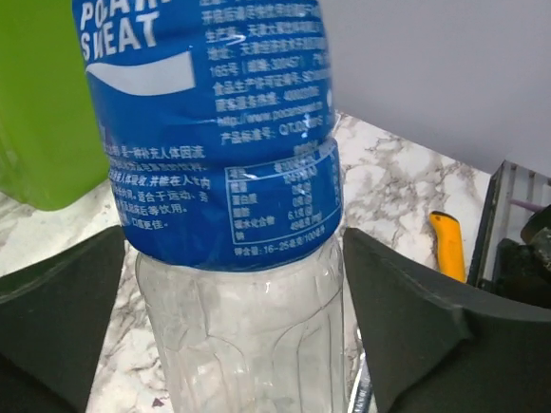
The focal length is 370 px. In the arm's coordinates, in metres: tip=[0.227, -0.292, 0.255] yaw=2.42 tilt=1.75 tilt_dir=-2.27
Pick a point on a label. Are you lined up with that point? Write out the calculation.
Label: at (205, 56)
Going straight down, the gripper lands: below the image
Gap right in the image ≈ -0.013 m
Gap up in the image ≈ -0.020 m, ignoring height (the point only appears above the landing spot because of the viewpoint)
Image right, in the arm's axes = (cos(yaw), sin(yaw)) = (cos(2.42), sin(2.42)) = (-0.751, 0.661)
Image up, in the arm's axes = (-sin(yaw), cos(yaw)) = (-0.661, -0.751)
Move = gap right × image right + gap up × image up = -0.013 × (-0.751, 0.661) + (-0.020) × (-0.661, -0.751) = (0.023, 0.006) m
New position = tip + move = (0.227, -0.292) + (0.023, 0.006) = (0.250, -0.286) m
Length of the move = √(0.023² + 0.006²) = 0.024 m
Lined up (within 0.02 m)? 0.024 ≥ 0.02, so no
